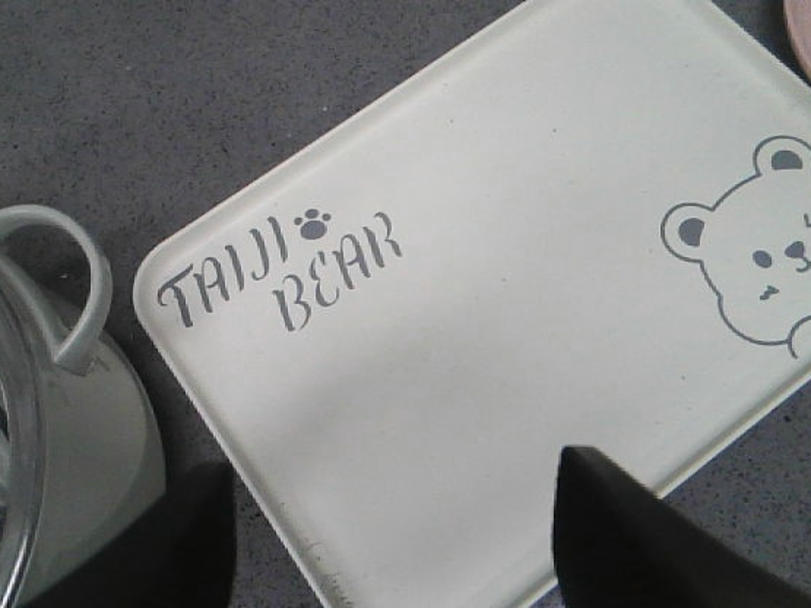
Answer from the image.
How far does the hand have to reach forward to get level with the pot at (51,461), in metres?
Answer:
0.12
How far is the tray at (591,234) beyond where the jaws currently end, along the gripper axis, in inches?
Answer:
11
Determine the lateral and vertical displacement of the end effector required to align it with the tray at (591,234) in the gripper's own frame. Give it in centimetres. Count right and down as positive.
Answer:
+11, +3
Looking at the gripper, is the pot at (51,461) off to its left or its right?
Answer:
left
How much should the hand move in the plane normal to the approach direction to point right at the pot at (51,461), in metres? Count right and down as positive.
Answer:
-0.12, +0.07
